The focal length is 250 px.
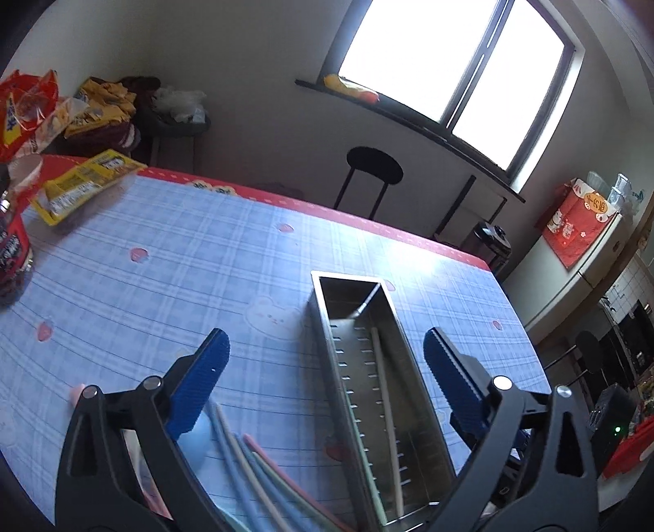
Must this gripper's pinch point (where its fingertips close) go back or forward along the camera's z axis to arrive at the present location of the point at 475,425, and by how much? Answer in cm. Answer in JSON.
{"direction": "back", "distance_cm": 7.3}

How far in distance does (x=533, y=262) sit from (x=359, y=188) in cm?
138.5

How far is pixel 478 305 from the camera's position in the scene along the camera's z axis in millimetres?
441

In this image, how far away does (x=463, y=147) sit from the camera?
116.2cm

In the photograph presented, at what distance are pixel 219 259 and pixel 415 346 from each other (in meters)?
0.278

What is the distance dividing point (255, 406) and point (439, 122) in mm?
1453

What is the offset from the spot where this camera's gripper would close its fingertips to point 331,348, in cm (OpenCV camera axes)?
(0.4, 4.2, 8.7)

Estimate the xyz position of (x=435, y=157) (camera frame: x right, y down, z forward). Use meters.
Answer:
(0.556, -0.538, 1.133)

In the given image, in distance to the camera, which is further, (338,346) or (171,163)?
(171,163)

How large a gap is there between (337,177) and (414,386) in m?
1.086

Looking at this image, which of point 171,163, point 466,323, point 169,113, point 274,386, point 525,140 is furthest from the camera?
point 525,140

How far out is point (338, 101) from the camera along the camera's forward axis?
0.931m

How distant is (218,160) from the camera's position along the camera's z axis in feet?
3.397

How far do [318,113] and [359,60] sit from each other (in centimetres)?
36.7

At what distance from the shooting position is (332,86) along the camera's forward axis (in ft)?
2.896

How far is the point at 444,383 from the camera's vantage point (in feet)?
0.275

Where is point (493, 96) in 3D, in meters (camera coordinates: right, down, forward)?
(0.972, -0.971, 0.989)

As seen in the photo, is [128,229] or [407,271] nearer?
[128,229]

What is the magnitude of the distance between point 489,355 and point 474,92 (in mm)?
1393

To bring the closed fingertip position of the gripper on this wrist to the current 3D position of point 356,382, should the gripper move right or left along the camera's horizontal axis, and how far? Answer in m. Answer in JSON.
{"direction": "right", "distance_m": 0.031}

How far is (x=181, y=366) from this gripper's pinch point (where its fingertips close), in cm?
7.7

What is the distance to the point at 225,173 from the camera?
108.7 centimetres

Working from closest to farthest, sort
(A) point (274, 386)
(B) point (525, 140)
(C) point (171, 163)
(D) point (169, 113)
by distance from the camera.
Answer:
(A) point (274, 386)
(D) point (169, 113)
(C) point (171, 163)
(B) point (525, 140)

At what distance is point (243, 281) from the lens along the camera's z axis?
0.944 ft

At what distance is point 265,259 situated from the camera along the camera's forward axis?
32.8 cm

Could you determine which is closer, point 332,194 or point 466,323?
point 466,323

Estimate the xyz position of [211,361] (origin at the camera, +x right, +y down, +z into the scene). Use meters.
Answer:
(-0.047, 0.040, 0.090)
